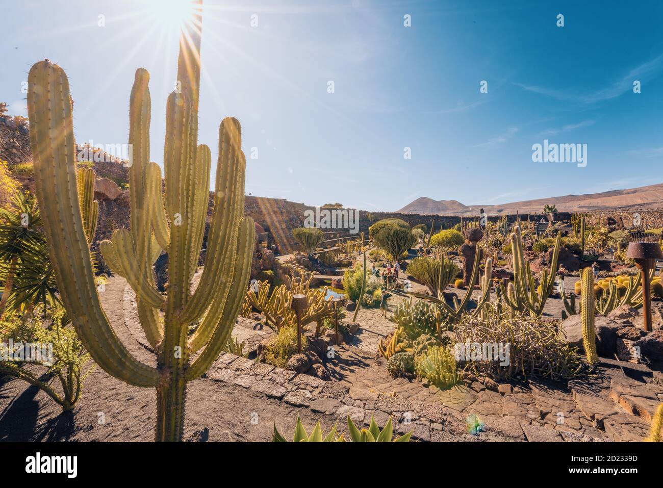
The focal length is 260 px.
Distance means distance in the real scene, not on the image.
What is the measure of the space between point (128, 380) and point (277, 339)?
3.55m

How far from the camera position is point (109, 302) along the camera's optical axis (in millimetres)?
6766

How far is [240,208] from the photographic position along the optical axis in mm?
2295

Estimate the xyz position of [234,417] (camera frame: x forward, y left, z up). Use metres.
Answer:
(3.14, 1.16, -2.07)

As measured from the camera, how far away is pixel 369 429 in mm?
2182

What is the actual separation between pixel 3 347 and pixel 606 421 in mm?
6968

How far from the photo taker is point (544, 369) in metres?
3.99

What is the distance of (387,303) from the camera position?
937 centimetres

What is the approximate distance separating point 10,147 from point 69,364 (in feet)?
50.0

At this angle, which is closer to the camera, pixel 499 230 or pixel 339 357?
pixel 339 357

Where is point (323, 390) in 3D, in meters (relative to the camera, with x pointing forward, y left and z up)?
(3.62, 0.11, -2.02)

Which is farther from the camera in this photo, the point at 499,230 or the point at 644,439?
the point at 499,230

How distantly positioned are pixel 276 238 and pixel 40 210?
62.5 feet

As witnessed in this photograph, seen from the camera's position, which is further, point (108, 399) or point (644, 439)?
point (108, 399)

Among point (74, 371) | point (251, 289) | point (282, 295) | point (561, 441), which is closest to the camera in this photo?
point (561, 441)

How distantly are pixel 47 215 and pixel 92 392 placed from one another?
3433 millimetres

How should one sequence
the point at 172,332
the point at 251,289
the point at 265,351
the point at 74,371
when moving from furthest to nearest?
the point at 251,289 > the point at 265,351 > the point at 74,371 > the point at 172,332

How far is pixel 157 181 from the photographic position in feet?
7.47

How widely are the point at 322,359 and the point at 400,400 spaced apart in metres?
2.41

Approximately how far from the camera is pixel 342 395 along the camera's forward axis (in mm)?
3527

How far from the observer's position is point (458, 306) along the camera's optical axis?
6.43 meters

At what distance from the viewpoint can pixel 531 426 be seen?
2.80m

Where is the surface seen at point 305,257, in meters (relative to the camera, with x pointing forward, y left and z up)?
(15.45, 1.51, -0.78)
